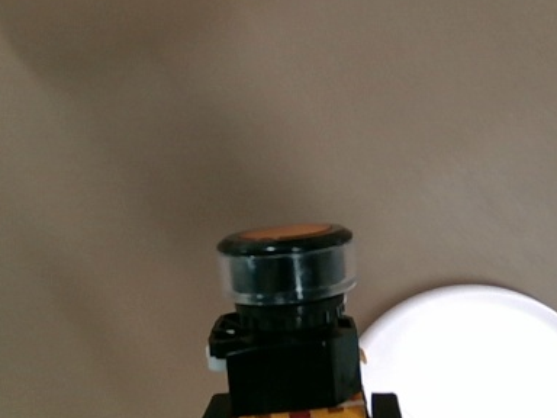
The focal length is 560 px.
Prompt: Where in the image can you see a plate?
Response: (512,407)

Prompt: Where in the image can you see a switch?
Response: (286,305)

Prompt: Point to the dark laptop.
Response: Not in this picture

